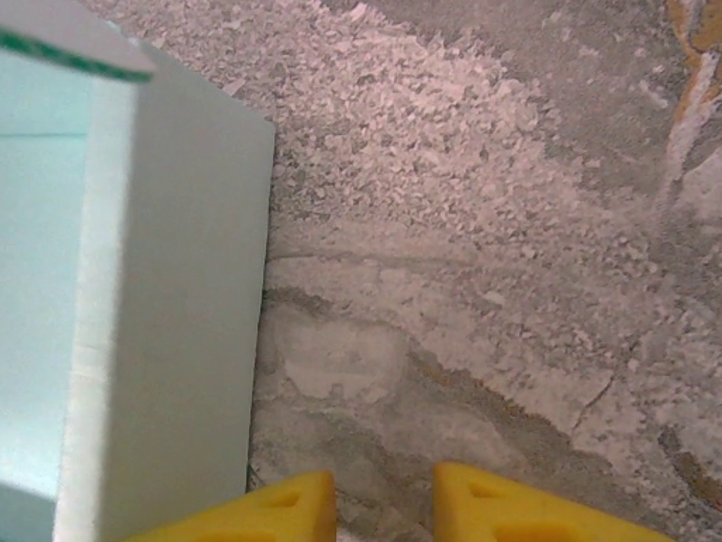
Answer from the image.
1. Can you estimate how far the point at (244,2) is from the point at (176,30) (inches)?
0.7 in
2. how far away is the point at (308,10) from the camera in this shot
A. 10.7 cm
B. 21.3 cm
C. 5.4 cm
A
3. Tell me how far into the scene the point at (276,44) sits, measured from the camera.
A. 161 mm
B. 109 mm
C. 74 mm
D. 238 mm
B
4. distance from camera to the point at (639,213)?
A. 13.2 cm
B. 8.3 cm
B
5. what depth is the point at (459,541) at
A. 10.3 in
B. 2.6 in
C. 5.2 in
B
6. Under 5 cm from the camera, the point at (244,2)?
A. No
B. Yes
A
